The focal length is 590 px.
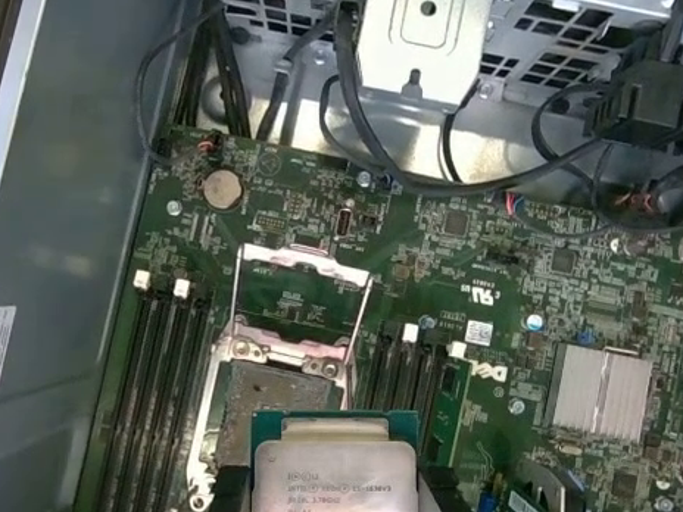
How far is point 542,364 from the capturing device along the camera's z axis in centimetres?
30.6

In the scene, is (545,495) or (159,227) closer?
(545,495)

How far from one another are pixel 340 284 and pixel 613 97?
14.9 cm

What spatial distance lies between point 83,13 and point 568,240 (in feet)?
0.816

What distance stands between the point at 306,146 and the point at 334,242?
0.058 metres

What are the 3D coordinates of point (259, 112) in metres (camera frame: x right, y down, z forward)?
(-0.046, -0.080, 0.325)

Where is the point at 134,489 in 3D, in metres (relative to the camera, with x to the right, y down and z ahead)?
(-0.106, 0.119, 0.289)

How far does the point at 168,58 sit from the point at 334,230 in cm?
12.5

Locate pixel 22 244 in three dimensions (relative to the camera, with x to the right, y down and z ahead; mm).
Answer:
(-108, -4, 191)

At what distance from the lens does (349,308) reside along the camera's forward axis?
30.3 cm

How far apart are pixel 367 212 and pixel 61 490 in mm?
210

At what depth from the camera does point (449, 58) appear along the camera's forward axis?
231mm

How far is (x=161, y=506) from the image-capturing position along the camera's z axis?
290mm

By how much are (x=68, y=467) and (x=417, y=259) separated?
0.207 metres

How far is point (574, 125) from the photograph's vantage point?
13.06 inches

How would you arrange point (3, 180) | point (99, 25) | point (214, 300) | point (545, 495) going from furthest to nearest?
point (214, 300) > point (545, 495) > point (99, 25) > point (3, 180)

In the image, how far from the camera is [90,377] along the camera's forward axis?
281 mm

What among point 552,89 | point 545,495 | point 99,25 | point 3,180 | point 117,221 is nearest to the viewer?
point 3,180

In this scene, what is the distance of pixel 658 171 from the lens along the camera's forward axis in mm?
303

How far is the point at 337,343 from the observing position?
0.299m

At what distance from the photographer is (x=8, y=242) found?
0.179 metres

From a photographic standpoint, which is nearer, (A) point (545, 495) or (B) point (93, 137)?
(B) point (93, 137)
